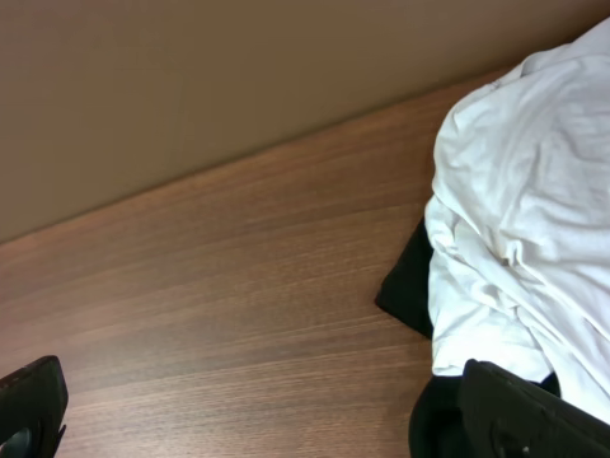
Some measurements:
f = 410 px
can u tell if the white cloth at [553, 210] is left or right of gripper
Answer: right
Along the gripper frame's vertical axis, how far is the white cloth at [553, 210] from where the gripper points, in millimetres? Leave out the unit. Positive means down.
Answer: 43
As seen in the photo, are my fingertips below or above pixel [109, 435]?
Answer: above
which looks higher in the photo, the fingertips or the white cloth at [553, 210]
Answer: the white cloth at [553, 210]
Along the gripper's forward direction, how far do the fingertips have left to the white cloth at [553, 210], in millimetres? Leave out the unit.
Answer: 212
